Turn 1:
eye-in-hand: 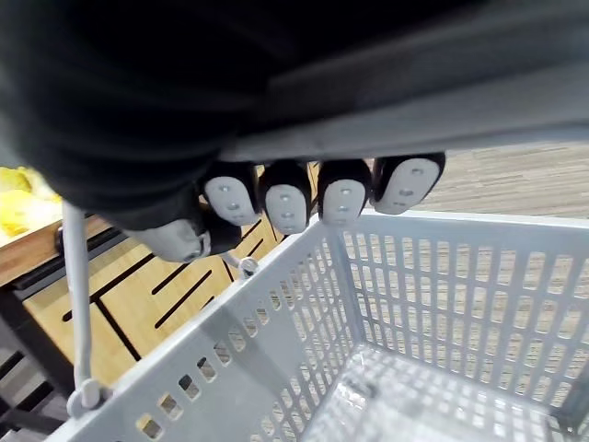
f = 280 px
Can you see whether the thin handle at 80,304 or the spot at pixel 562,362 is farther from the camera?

spot at pixel 562,362

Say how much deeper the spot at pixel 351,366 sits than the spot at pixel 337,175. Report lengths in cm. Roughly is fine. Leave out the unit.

28

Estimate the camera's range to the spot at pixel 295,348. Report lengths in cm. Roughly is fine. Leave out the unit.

26

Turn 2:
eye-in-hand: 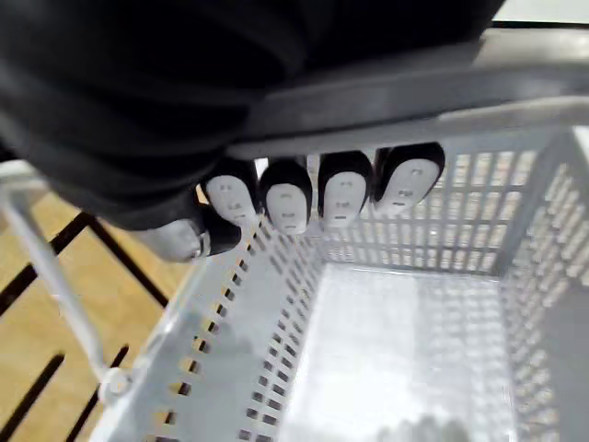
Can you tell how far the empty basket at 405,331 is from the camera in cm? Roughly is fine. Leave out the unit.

31

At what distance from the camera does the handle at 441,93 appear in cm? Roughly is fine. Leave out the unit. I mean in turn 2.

5

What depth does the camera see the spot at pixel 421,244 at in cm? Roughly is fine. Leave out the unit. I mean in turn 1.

24

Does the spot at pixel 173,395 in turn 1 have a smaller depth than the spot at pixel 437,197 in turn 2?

Yes.

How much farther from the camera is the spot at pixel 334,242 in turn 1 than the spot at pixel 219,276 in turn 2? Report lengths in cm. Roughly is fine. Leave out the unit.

9

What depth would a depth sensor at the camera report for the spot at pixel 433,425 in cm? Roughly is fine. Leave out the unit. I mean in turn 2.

26

